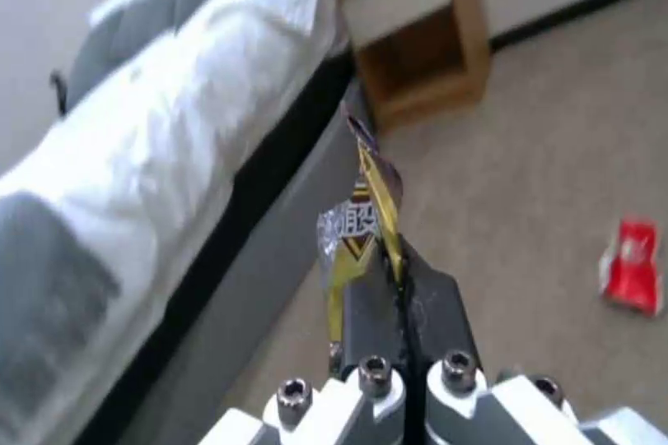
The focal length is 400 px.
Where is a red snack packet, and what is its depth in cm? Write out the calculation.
Position in the image: (634, 263)
Endpoints: (630, 220), (630, 308)
Size in pixels = 308 − 220 = 88 px
Real size ≈ 14.5 cm
Distance from the camera = focal length × real size ÷ size in pixels = 400 × 14.5 ÷ 88 = 65.9 cm
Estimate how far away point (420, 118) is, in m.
1.52
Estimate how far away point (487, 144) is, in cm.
120.5
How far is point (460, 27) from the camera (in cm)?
129.9
